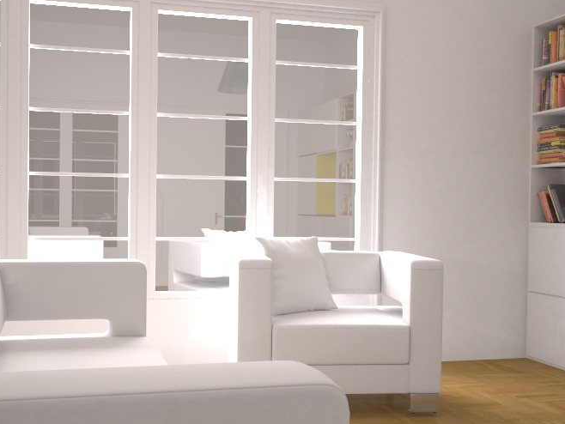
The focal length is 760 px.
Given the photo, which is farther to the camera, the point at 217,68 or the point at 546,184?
the point at 546,184

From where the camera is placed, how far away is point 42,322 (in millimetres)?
4729

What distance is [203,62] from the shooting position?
5064 millimetres

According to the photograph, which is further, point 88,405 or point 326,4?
point 326,4

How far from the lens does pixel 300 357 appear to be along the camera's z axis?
3.95 m

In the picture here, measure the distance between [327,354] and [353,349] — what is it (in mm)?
138

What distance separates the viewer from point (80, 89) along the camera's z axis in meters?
4.83

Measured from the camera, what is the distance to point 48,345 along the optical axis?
309 cm

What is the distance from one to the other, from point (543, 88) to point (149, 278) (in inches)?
126

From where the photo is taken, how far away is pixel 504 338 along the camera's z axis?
225 inches

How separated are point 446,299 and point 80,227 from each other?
264 centimetres

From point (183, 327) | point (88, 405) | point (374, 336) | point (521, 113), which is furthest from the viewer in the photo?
point (521, 113)

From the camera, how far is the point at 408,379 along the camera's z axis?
13.3 ft

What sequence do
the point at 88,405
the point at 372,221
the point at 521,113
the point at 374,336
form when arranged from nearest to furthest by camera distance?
the point at 88,405 < the point at 374,336 < the point at 372,221 < the point at 521,113

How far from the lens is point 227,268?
5.13 metres

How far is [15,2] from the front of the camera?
466 cm

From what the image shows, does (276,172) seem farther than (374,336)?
Yes

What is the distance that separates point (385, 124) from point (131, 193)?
1.84 metres

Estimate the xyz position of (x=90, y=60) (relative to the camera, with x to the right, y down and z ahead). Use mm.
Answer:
(-1228, -970, 4848)

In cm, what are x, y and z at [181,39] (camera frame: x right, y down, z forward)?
(-67, -114, 502)

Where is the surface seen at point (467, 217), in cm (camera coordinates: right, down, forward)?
(135, 4, 561)

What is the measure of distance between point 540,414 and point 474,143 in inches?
85.3

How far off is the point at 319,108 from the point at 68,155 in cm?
174
